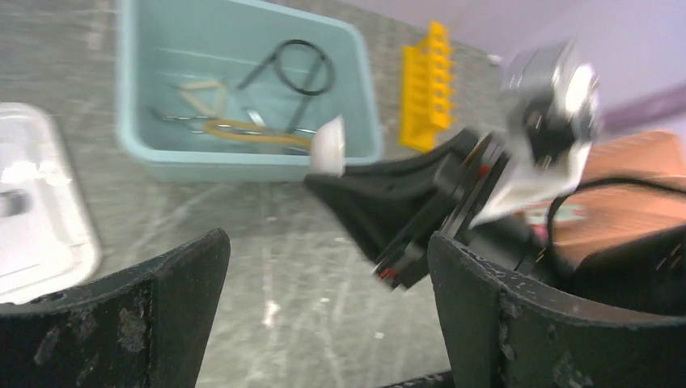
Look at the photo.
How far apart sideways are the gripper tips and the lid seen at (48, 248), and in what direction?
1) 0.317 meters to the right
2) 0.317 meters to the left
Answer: 2
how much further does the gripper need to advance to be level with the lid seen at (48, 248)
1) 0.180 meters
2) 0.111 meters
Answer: 2
